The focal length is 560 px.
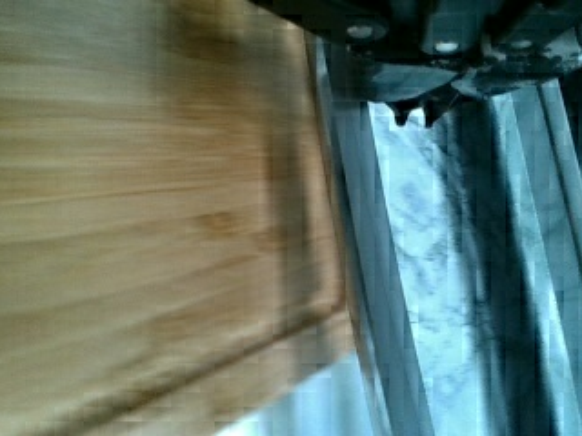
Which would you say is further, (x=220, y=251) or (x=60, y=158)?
(x=220, y=251)

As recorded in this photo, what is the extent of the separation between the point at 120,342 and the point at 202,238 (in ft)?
0.111

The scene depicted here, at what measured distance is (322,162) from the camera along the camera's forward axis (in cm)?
19.3

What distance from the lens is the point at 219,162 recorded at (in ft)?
0.508

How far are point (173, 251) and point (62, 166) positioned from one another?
32 millimetres

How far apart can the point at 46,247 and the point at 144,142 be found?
36 millimetres

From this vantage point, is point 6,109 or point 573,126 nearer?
point 6,109

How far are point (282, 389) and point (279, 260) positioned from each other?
0.120ft

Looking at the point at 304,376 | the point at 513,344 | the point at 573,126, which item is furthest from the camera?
the point at 513,344

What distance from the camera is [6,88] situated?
0.114 m

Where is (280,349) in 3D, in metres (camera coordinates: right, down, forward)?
(-0.003, 0.037, 0.160)

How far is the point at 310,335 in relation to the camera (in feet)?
0.561

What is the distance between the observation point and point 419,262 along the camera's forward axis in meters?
0.279

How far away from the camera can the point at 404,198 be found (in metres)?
0.280

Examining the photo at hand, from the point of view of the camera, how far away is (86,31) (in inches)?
5.13

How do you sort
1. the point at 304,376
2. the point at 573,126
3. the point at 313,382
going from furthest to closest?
the point at 573,126 → the point at 313,382 → the point at 304,376

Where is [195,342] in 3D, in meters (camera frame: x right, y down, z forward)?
(-0.023, 0.030, 0.138)

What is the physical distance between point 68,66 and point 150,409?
7.7cm

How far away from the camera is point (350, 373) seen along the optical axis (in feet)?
0.715

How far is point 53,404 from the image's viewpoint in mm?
110

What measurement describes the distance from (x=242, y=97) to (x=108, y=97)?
4.6cm

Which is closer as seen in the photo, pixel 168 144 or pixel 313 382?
pixel 168 144

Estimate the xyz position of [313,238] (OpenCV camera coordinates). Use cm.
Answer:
(0.7, 0.7, 18.2)
